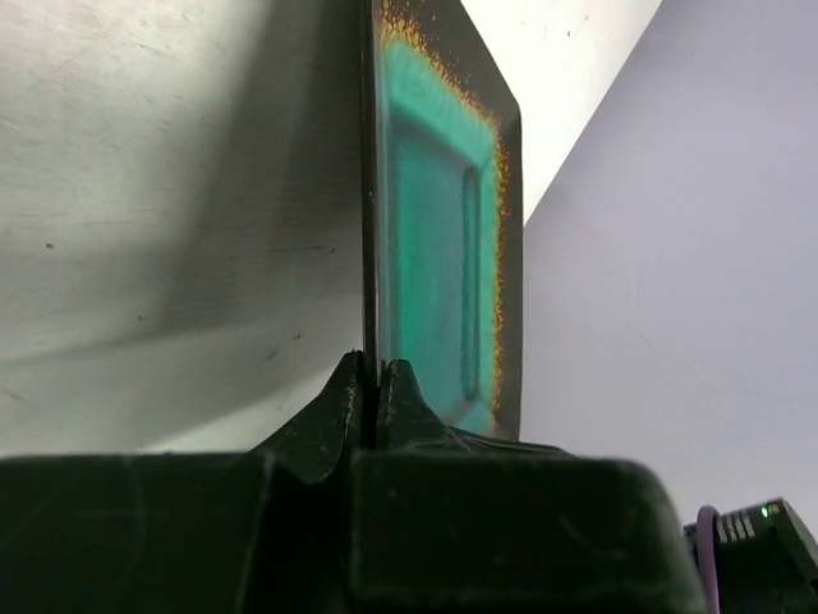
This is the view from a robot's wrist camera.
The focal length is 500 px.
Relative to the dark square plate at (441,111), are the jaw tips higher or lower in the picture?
The jaw tips are lower in the picture.

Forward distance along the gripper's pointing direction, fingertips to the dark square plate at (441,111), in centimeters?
The forward offset of the dark square plate from the gripper's fingertips along the tool axis is 11 centimeters.

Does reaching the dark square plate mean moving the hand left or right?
The dark square plate lies to the gripper's right.

